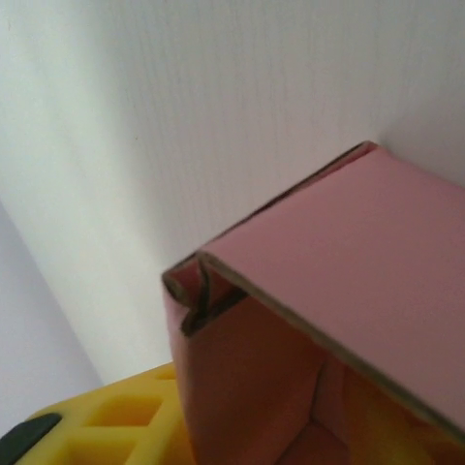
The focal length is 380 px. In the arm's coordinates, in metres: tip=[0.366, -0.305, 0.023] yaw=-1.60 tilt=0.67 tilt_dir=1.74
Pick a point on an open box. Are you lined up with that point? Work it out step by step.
Open box: at (407, 252)
Where the gripper would land if it went straight down: (285, 373)
Gap right in the image ≈ 0.022 m
Gap up in the image ≈ 0.046 m
Image right, in the arm's axes = (cos(yaw), sin(yaw)) = (cos(-1.60), sin(-1.60)) = (-0.029, -1.000)
Image up, in the arm's axes = (-sin(yaw), cos(yaw)) = (1.000, -0.029)
Move = gap right × image right + gap up × image up = 0.022 × (-0.029, -1.000) + 0.046 × (1.000, -0.029) = (0.045, -0.023) m
Goal = tip + move = (0.366, -0.305) + (0.045, -0.023) = (0.411, -0.328) m
Length of the move = √(0.045² + (-0.023)²) = 0.051 m
Lined up (within 0.02 m)? 0.051 ≥ 0.02, so no
